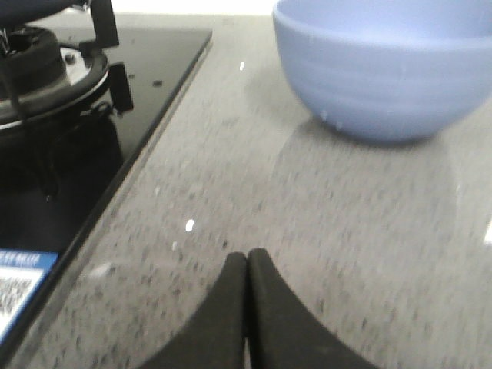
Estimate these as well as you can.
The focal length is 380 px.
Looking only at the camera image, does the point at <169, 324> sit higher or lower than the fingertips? Lower.
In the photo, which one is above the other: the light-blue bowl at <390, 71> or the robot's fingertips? The light-blue bowl at <390, 71>.
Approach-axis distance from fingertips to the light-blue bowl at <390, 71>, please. 8.7 centimetres.
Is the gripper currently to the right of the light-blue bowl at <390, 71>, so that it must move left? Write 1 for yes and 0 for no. 0
